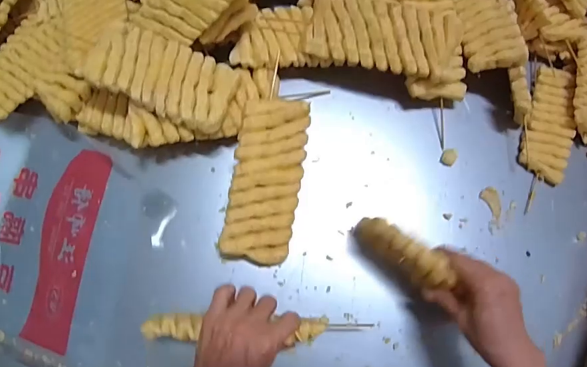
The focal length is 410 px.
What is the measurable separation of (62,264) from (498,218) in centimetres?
53.1

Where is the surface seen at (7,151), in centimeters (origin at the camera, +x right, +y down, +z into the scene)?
(-38.6, -5.6, 46.0)

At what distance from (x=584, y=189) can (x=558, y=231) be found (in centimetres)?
8.2

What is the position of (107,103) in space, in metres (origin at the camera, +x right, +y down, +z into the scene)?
(-0.214, -0.097, 0.438)

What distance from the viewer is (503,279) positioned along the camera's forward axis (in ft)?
1.06

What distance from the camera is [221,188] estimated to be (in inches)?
17.69

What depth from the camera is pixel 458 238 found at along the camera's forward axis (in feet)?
1.49

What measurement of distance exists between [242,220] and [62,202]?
0.23 m

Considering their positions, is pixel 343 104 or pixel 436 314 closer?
pixel 436 314

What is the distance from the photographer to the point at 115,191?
1.466ft

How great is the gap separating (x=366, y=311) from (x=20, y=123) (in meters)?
0.51

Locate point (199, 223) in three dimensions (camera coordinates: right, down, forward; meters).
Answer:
(-0.103, 0.043, 0.440)

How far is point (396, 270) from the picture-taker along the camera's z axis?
42.8 cm

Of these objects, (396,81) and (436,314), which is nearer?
(436,314)

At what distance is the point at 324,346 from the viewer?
1.367 ft

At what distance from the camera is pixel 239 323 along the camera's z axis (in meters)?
0.32

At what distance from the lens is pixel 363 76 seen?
1.600ft

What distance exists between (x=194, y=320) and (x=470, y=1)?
1.587 ft

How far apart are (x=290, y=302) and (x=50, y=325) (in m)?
0.29

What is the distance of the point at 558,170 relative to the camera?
1.499ft
